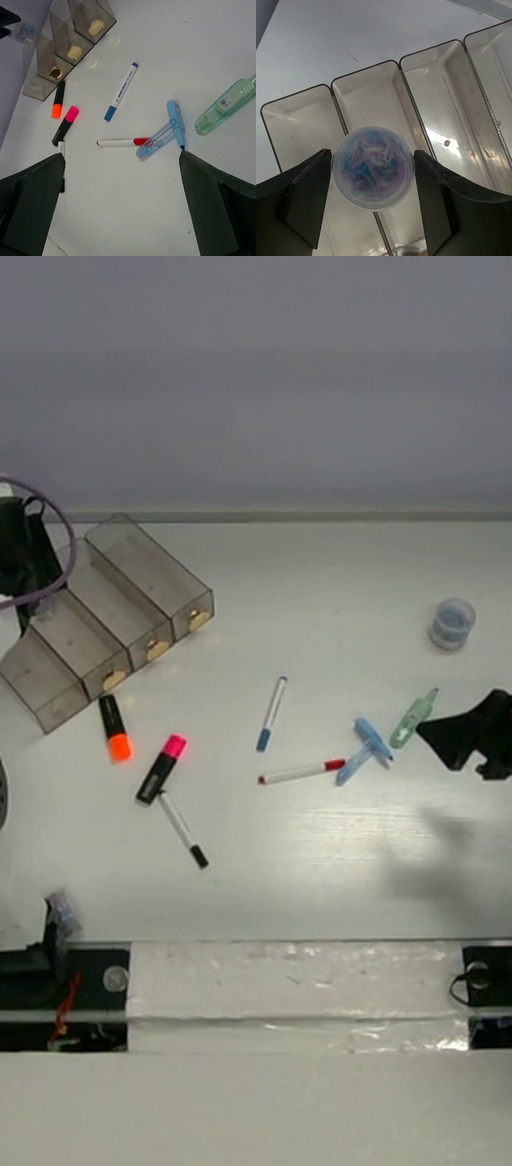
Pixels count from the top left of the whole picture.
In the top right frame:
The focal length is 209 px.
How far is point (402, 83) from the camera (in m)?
0.229
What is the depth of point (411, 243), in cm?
27.2
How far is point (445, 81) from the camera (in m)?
0.289
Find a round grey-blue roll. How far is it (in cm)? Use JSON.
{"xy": [373, 167], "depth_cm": 14.0}
